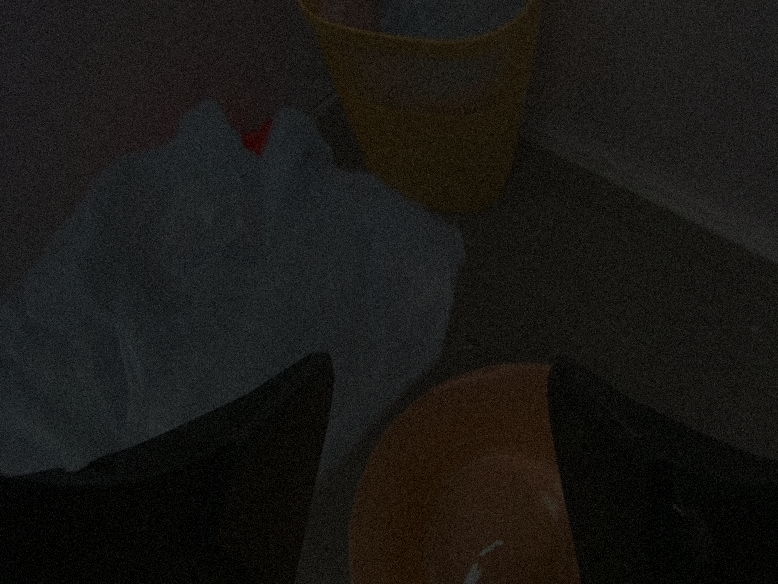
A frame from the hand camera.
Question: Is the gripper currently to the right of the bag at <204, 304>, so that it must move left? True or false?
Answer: True.

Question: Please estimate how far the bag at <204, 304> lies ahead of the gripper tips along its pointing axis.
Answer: Roughly 48 mm.

